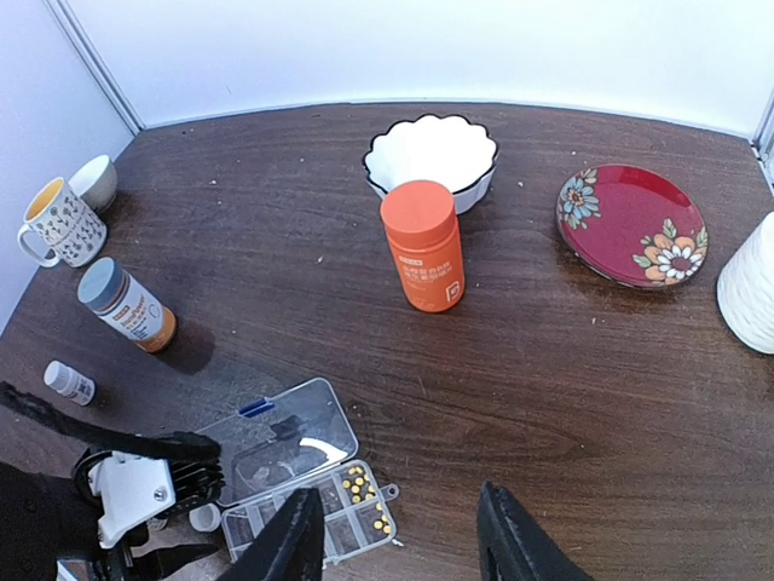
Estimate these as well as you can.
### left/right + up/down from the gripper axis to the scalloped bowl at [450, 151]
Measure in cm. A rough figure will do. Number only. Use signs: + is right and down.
[6, -5]

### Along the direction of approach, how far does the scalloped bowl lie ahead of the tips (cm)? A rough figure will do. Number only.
40

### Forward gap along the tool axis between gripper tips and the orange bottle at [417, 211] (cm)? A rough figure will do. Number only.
21

